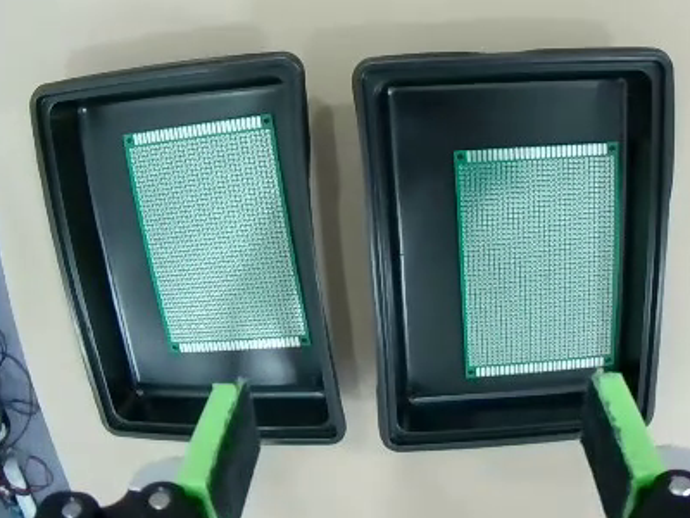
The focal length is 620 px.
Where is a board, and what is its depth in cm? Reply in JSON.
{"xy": [539, 258], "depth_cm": 30.3}
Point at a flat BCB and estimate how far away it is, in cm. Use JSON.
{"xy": [216, 235], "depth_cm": 29.9}
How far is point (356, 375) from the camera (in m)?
0.32
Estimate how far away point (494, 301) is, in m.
0.31
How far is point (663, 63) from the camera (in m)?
0.25
